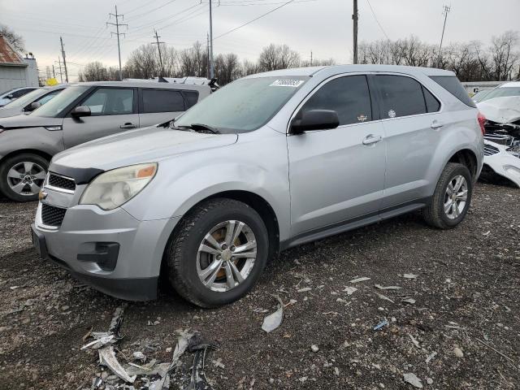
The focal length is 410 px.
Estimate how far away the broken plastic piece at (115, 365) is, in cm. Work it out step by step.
Edge pixels: (100, 348), (129, 383)
Physical span ≈ 26.4 cm
Span in pixels = √((129 - 100)² + (383 - 348)²) = 45 px
Distance from the camera = focal length × physical span / span in pixels = 410 × 26.4 / 45 = 240.5 cm
